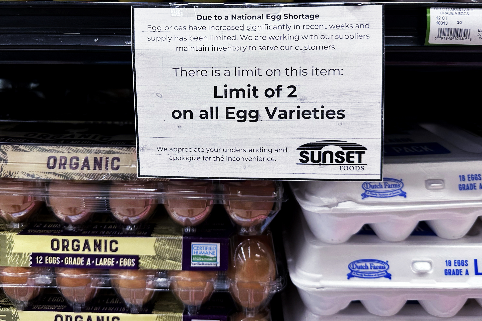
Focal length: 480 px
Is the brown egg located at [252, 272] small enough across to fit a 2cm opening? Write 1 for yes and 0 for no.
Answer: 0
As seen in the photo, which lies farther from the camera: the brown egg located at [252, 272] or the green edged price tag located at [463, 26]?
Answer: brown egg
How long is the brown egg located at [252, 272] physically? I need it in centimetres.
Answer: 5.9
